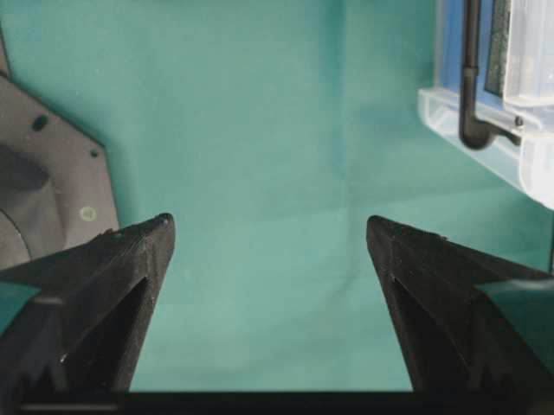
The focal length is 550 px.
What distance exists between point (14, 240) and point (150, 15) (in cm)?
17.5

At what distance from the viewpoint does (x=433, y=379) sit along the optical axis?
4.90 inches

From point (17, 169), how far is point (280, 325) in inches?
9.73

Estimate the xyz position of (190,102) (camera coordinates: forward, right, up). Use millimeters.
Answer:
(397, -56, 73)

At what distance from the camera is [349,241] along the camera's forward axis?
1.515 ft

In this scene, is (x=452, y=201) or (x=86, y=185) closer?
(x=86, y=185)

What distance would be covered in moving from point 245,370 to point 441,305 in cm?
40.6

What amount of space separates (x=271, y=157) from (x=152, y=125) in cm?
9.2

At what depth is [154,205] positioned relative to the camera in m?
0.423

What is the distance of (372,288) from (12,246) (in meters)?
0.290

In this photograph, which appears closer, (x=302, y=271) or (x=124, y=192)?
(x=124, y=192)

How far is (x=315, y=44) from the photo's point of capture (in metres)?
0.396

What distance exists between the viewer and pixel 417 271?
0.127m

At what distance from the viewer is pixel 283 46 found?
1.288ft

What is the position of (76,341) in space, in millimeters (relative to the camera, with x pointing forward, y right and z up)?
(98, -34, -25)

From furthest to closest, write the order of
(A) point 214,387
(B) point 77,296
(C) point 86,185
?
(A) point 214,387 → (C) point 86,185 → (B) point 77,296

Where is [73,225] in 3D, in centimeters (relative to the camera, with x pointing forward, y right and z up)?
(40.7, -14.4, -1.6)

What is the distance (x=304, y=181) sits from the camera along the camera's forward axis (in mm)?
435

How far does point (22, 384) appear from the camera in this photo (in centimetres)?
8.7

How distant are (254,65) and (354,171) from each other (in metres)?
0.116

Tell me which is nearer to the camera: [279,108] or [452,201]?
[279,108]

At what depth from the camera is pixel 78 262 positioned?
0.378 feet

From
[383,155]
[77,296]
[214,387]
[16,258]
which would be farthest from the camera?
[214,387]
